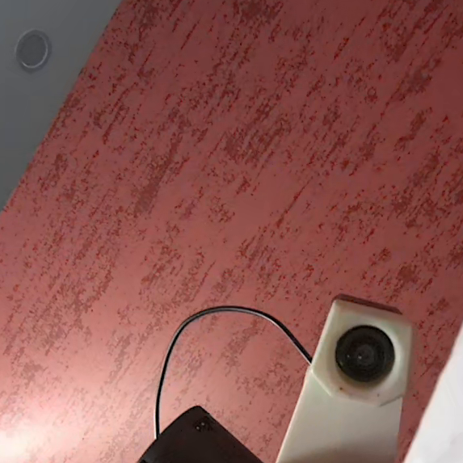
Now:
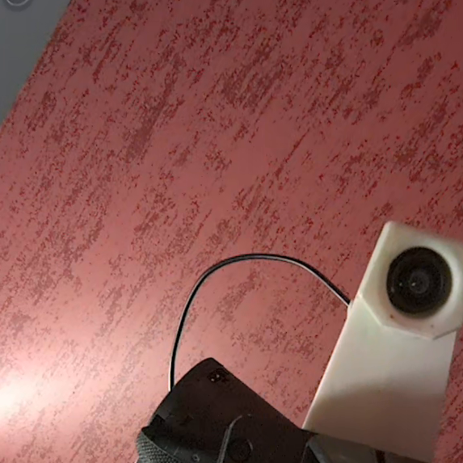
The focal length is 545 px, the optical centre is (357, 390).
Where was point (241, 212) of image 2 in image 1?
[244, 261]
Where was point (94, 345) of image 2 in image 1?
[103, 392]
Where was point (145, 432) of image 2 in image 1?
moved
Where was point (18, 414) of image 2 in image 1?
[28, 462]
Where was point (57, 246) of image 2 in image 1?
[68, 298]
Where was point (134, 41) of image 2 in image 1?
[141, 105]
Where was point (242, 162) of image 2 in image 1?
[244, 214]
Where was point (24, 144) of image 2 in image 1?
[37, 203]
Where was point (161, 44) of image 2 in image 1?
[166, 107]
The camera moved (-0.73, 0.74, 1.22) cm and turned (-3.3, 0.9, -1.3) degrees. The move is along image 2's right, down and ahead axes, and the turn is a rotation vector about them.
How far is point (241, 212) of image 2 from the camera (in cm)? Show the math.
Same point in image 1: (244, 261)
Lens distortion: small, but non-square pixels can throw off triangulation
Depth by eye ≈ 64.0 cm
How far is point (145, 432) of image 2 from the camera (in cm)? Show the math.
Same point in image 1: it moved, so can't triangulate
Depth by eye ≈ 25.7 cm
